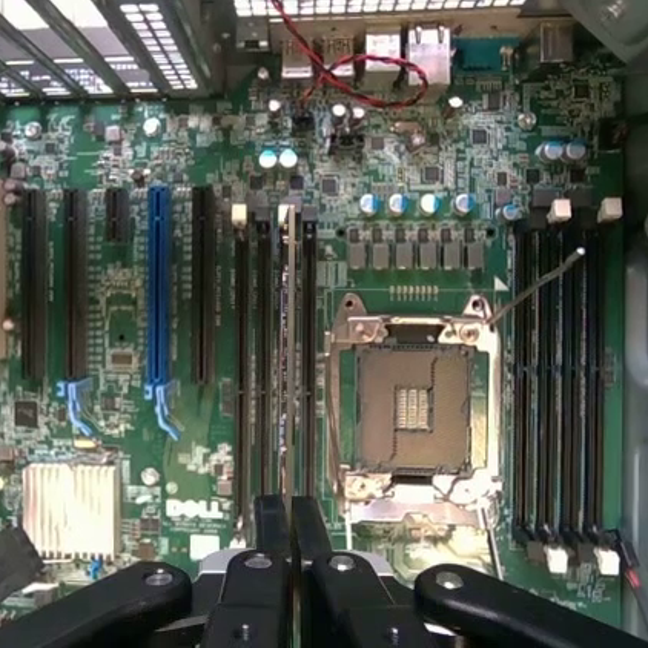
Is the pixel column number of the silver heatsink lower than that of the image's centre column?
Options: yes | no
yes
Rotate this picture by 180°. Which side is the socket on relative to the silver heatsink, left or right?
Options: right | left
left
